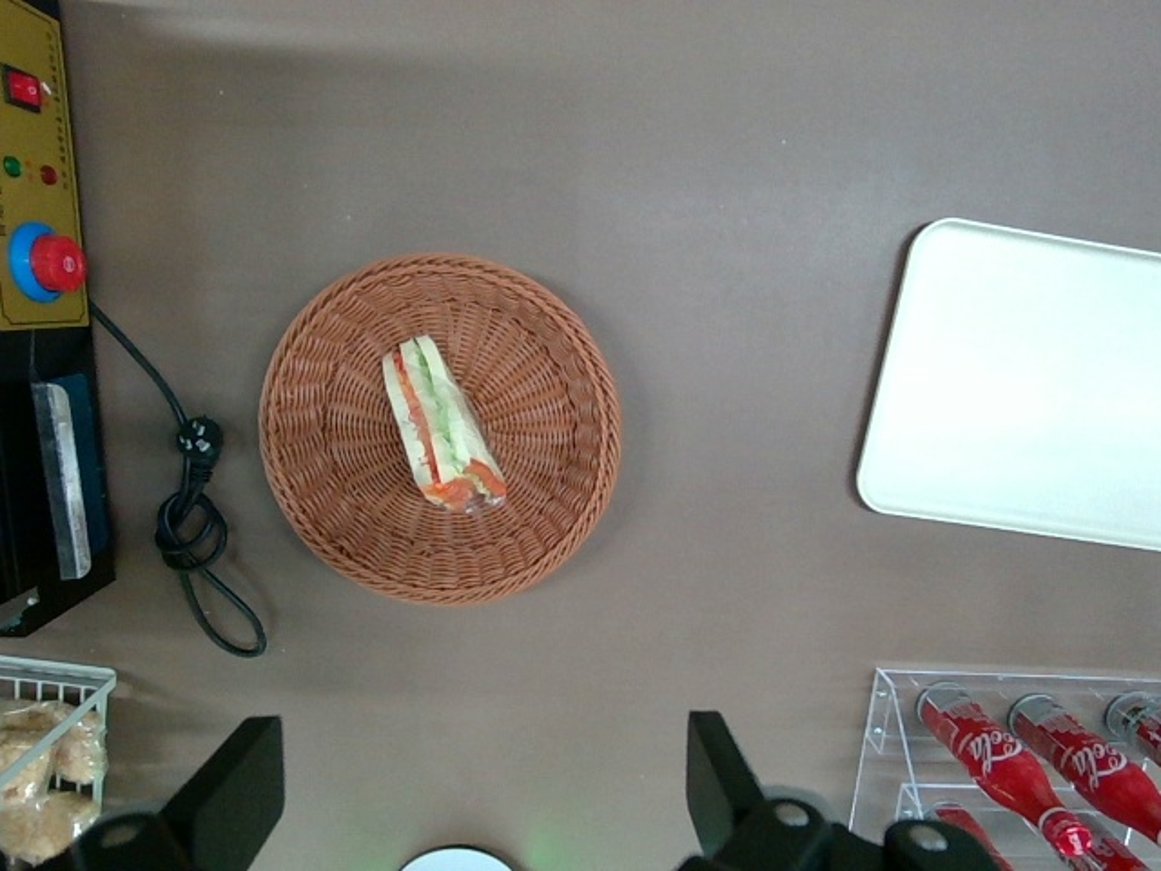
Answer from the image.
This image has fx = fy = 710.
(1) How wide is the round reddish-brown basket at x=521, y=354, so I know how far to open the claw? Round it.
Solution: Roughly 29 cm.
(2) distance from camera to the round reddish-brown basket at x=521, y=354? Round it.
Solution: Roughly 60 cm.
